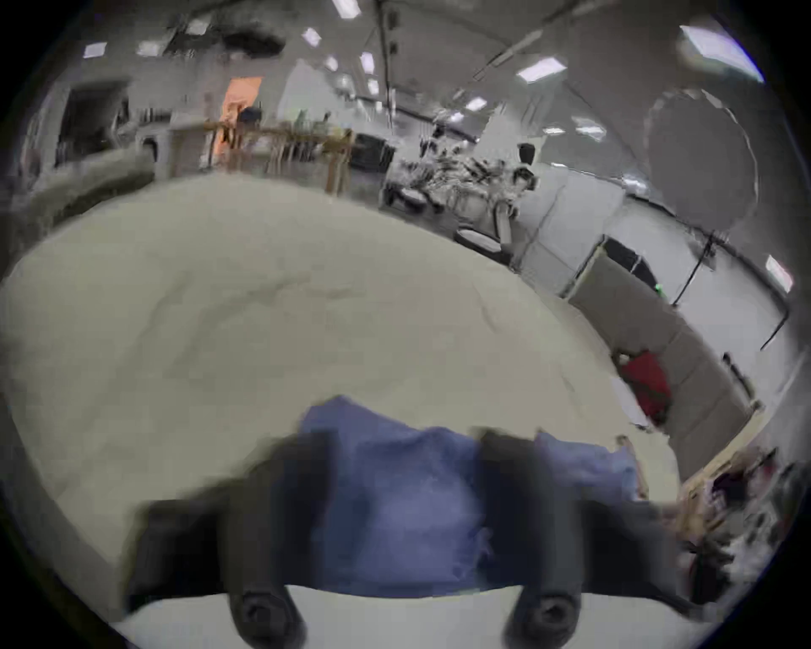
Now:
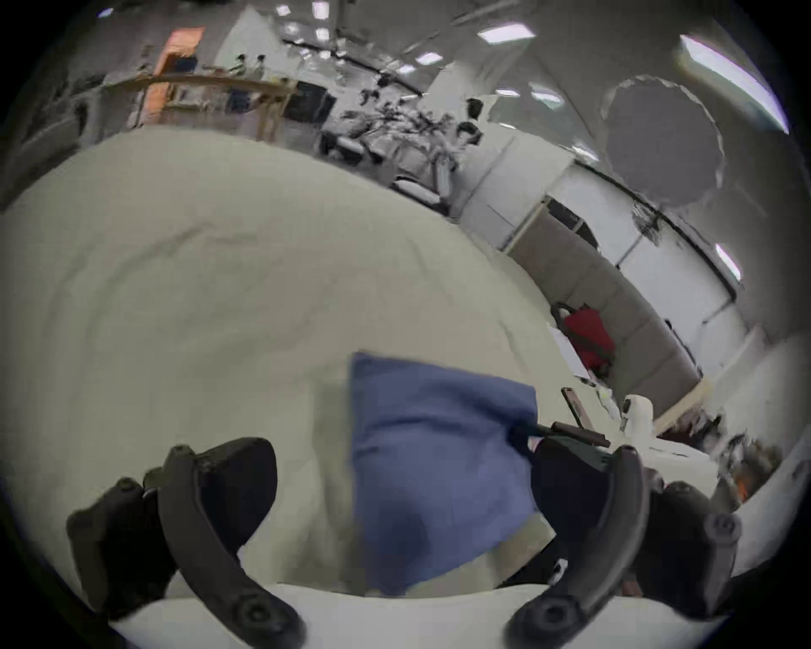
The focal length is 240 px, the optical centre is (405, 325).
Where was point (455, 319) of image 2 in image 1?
[519, 368]
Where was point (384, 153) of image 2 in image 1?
[445, 202]
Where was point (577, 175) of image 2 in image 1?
[631, 210]
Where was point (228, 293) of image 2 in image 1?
[322, 336]
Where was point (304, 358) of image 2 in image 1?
[390, 398]
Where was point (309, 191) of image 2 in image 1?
[384, 245]
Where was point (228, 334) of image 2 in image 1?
[325, 372]
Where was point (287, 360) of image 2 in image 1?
[375, 397]
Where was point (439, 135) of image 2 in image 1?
[497, 183]
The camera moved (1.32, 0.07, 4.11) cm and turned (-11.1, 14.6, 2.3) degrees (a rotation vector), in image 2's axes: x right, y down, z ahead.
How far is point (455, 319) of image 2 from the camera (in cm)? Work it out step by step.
Same point in image 1: (519, 368)
Lens distortion: too large to triangulate
Depth by eye ≈ 40.5 cm
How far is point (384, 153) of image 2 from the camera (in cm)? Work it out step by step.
Same point in image 1: (445, 202)
Lens distortion: too large to triangulate
Depth by eye ≈ 379.3 cm
